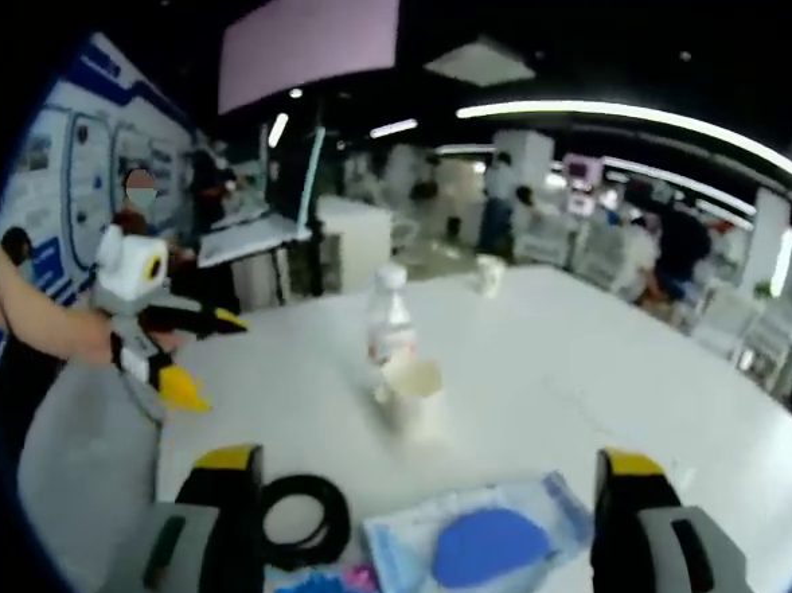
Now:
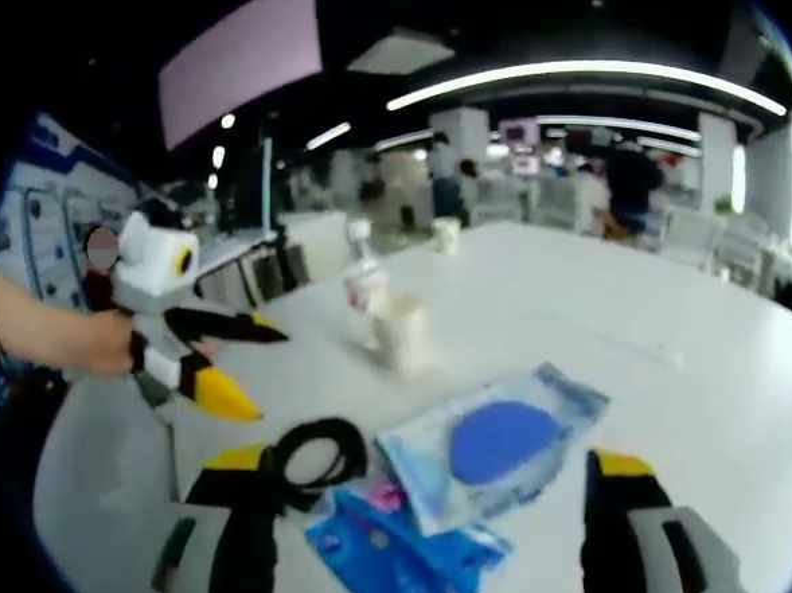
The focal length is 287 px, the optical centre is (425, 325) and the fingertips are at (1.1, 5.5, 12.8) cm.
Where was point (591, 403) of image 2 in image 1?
[586, 530]
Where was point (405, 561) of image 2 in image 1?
out of view
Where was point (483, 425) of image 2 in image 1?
[475, 530]
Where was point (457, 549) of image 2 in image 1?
out of view
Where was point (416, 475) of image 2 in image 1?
[395, 566]
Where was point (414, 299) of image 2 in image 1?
[436, 373]
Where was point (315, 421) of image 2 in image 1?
[304, 475]
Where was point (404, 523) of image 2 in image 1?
out of view
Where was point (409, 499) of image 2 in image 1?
[382, 590]
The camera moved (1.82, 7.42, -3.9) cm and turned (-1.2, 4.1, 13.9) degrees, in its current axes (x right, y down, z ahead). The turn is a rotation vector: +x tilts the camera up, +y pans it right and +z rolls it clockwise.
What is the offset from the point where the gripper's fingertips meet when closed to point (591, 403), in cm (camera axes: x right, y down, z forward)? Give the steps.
Same point in image 1: (586, 530)
Lens distortion: too large to triangulate
Estimated depth ≈ 24.6 cm
Right of the camera ≈ 16.7 cm
Down from the camera ≈ 7.9 cm
From the fingertips = (right, down, depth) - fingertips = (16.7, 7.9, 24.6) - (1.1, 5.5, 12.8) = (15.6, 2.4, 11.8) cm
If I closed now, would that point be between the fingertips? no
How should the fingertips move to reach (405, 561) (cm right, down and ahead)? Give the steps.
Same point in image 1: out of view, so can't triangulate
Estimated depth ≈ 15.0 cm
Right of the camera ≈ -1.4 cm
Down from the camera ≈ 16.5 cm
From the fingertips = (right, down, depth) - fingertips = (-1.4, 16.5, 15.0) - (1.1, 5.5, 12.8) = (-2.5, 11.0, 2.2) cm
If I closed now, would that point be between the fingertips? no
